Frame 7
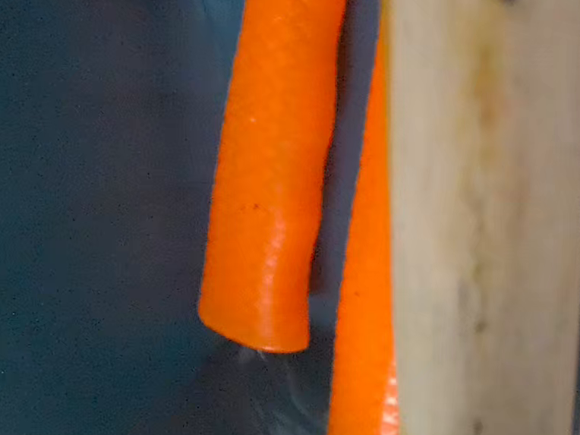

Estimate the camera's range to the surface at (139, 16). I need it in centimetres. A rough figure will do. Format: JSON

{"estimate_cm": 14}

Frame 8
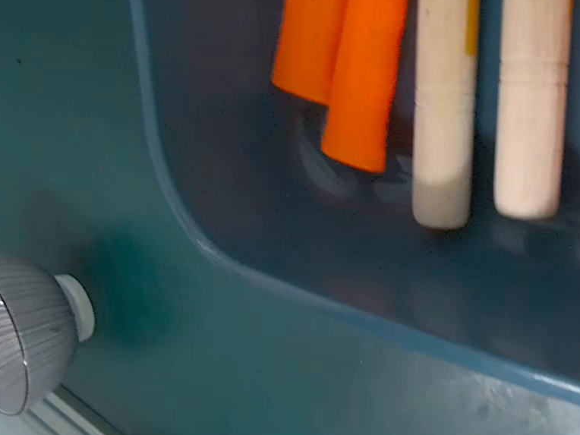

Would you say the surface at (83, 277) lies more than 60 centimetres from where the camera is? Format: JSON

{"estimate": false}

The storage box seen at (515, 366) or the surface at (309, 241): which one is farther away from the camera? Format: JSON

{"estimate": "surface at (309, 241)"}

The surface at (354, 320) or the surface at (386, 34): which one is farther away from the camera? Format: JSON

{"estimate": "surface at (386, 34)"}

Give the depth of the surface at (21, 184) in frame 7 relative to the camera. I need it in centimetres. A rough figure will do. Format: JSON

{"estimate_cm": 12}

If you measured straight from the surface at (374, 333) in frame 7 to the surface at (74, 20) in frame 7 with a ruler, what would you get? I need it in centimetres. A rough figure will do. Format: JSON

{"estimate_cm": 9}

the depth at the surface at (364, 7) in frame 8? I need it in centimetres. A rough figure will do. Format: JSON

{"estimate_cm": 20}

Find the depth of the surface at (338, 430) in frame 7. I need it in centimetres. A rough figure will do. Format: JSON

{"estimate_cm": 12}

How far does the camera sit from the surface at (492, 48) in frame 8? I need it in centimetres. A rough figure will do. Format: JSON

{"estimate_cm": 19}

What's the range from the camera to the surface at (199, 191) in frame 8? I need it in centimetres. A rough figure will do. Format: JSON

{"estimate_cm": 22}

